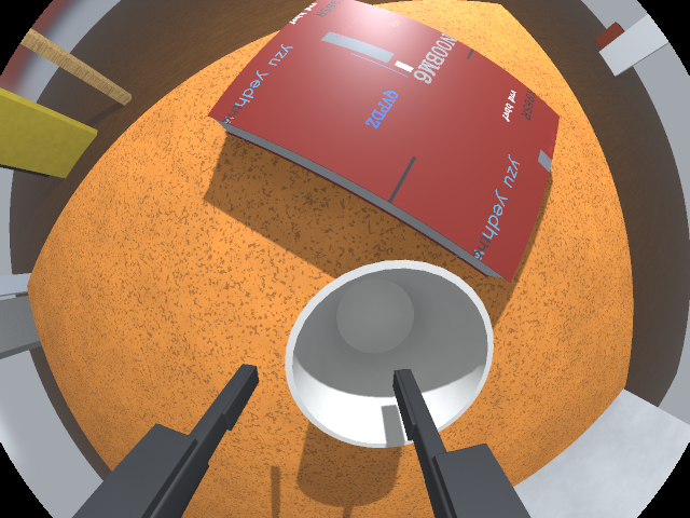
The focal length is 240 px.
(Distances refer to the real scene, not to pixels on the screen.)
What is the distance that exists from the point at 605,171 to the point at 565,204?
11.9 centimetres

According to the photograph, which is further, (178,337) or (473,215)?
(178,337)

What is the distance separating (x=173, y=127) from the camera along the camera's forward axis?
167 millimetres

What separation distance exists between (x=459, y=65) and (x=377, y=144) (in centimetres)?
10.5

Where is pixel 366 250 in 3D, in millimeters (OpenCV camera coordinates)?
(15, -6, 168)

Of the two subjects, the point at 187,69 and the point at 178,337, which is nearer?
the point at 178,337

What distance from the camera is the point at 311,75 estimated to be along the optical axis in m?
0.132

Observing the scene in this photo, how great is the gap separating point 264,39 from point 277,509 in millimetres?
537

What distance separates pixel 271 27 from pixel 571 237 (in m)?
1.486

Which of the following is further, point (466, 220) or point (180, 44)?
point (180, 44)

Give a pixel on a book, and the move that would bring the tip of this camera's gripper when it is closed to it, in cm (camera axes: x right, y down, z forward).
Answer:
(402,126), offset (4.5, -13.6, 3.2)

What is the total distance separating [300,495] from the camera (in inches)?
7.03

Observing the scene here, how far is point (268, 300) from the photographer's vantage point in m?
0.170

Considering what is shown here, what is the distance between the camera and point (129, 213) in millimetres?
171

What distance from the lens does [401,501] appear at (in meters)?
0.177

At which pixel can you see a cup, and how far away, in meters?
(386, 341), 0.165 meters

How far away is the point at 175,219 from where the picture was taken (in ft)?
0.557

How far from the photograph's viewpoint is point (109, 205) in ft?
0.561

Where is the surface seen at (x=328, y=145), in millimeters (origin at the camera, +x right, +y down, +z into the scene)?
(-10, -68, 134)
